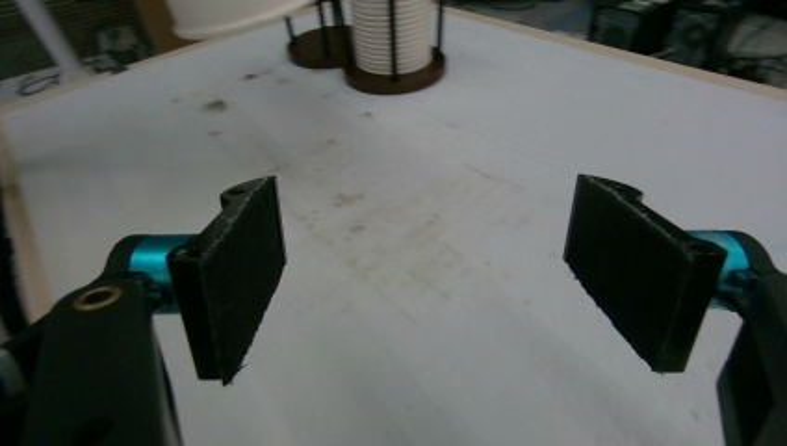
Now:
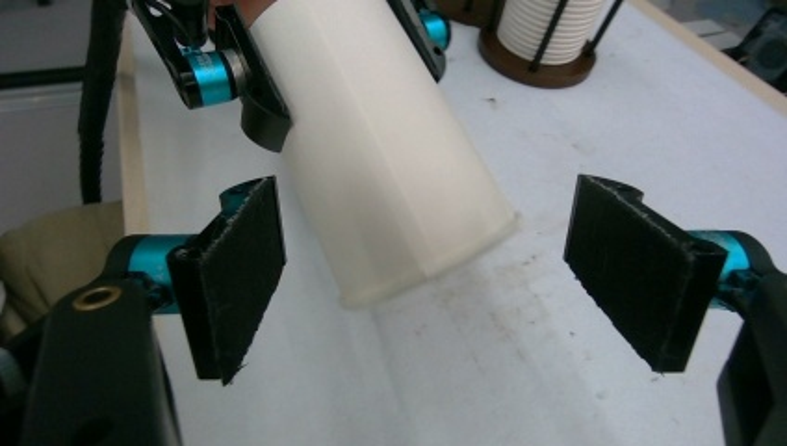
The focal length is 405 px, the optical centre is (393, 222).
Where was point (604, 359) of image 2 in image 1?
[523, 273]
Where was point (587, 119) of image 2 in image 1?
[453, 103]
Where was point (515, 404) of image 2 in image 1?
[453, 337]
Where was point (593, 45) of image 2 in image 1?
[438, 49]
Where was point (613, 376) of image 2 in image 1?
[535, 283]
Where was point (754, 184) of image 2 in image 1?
[603, 105]
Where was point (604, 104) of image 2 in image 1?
[464, 89]
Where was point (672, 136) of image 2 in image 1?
[528, 93]
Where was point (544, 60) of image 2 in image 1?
[401, 70]
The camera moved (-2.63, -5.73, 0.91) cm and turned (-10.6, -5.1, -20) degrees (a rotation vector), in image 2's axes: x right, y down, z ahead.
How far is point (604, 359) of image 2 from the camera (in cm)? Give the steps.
Same point in image 1: (523, 273)
Lens distortion: small
With the camera's turn undone = (523, 273) rotated by (10.6, 5.1, 20) degrees = (548, 248)
Disparity in y = 248 - 359 = -111 px
Pixels from centre = 248 - 222 = 26 px
Depth = (focal length * move down - pixels from centre * move ahead) / disparity = (405 * (-5.73) - 26 * 0.91) / (-111) = (-2320.65 - 23.66) / (-111) = -2344.31 / (-111) = 21.1 cm
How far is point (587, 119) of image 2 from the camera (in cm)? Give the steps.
Same point in image 1: (453, 103)
Lens distortion: small
With the camera's turn undone = (453, 103) rotated by (10.6, 5.1, 20) degrees = (550, 52)
Disparity in y = 52 - 119 = -67 px
Pixels from centre = 52 - 222 = -170 px
Depth = (focal length * move down - pixels from centre * move ahead) / disparity = (405 * (-5.73) - (-170) * 0.91) / (-67) = (-2320.65 - (-154.7)) / (-67) = -2165.95 / (-67) = 32.3 cm
